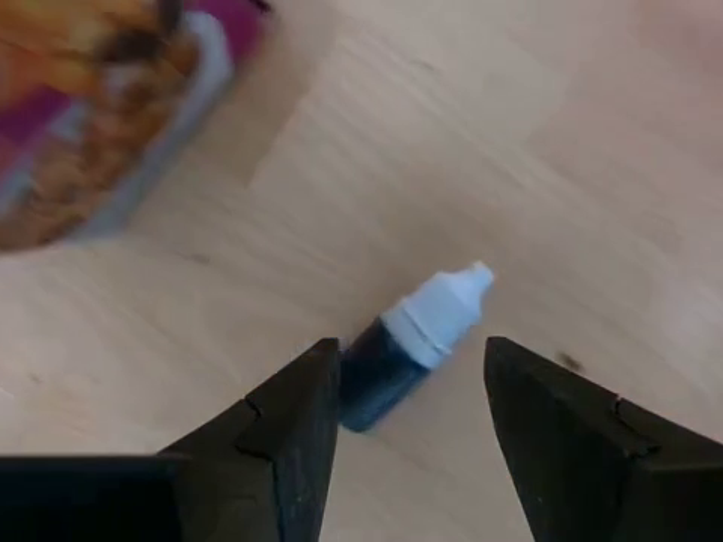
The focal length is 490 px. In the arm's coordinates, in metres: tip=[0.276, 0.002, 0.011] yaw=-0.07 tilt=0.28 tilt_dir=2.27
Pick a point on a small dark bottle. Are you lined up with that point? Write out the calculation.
Small dark bottle: at (398, 350)
Spot straight below the gripper: (414, 346)
Error right in the picture ≈ -0.004 m
Error up in the picture ≈ -0.001 m
Picture right, in the arm's axes = (cos(yaw), sin(yaw)) = (cos(-0.07), sin(-0.07)) = (0.998, -0.070)
Picture up, in the arm's axes = (-sin(yaw), cos(yaw)) = (0.070, 0.998)
Move = error right × picture right + error up × picture up = -0.004 × (0.998, -0.070) + (-0.001) × (0.070, 0.998) = (-0.004, -0.001) m
Target = tip + move = (0.276, 0.002) + (-0.004, -0.001) = (0.272, 0.001) m
Length of the move = √((-0.004)² + (-0.001)²) = 0.004 m
Lined up (within 0.02 m)? 0.004 < 0.02, so yes
